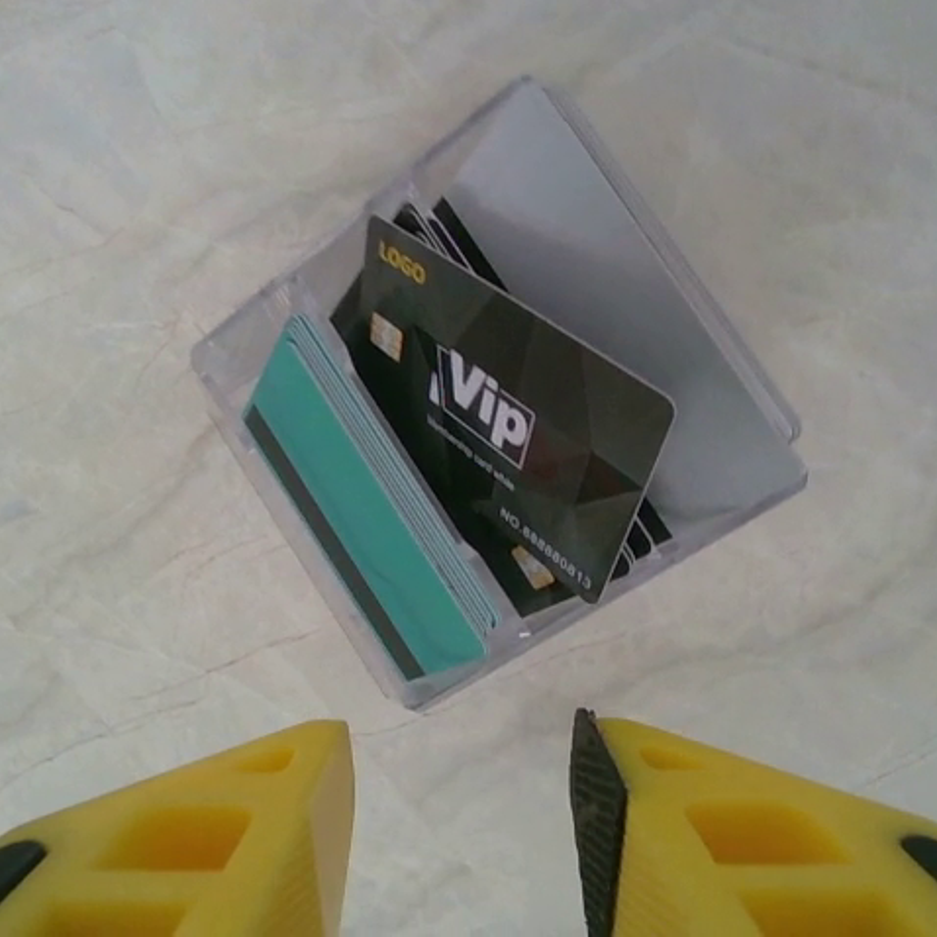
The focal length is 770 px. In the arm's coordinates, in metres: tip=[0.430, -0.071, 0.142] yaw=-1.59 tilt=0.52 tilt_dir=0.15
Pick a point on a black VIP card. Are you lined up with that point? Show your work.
Black VIP card: pixel (534, 438)
Where the gripper would land: (499, 644)
Error right in the picture ≈ 0.009 m
Error up in the picture ≈ 0.045 m
Picture right, in the arm's axes = (cos(yaw), sin(yaw)) = (cos(-1.59), sin(-1.59)) = (-0.019, -1.000)
Picture up, in the arm's axes = (-sin(yaw), cos(yaw)) = (1.000, -0.019)
Move = error right × picture right + error up × picture up = 0.009 × (-0.019, -1.000) + 0.045 × (1.000, -0.019) = (0.045, -0.010) m
Target = tip + move = (0.430, -0.071) + (0.045, -0.010) = (0.475, -0.081) m
Length of the move = √(0.045² + (-0.010)²) = 0.046 m
Lined up (within 0.02 m)? 0.046 ≥ 0.02, so no
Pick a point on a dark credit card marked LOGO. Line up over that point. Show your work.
Dark credit card marked LOGO: pixel (465, 389)
Where the gripper would land: (499, 644)
Error right in the picture ≈ -0.006 m
Error up in the picture ≈ 0.057 m
Picture right, in the arm's axes = (cos(yaw), sin(yaw)) = (cos(-1.59), sin(-1.59)) = (-0.019, -1.000)
Picture up, in the arm's axes = (-sin(yaw), cos(yaw)) = (1.000, -0.019)
Move = error right × picture right + error up × picture up = -0.006 × (-0.019, -1.000) + 0.057 × (1.000, -0.019) = (0.057, 0.005) m
Target = tip + move = (0.430, -0.071) + (0.057, 0.005) = (0.487, -0.066) m
Length of the move = √(0.057² + 0.005²) = 0.057 m
Lined up to begin with (within 0.02 m)? 0.057 ≥ 0.02, so no
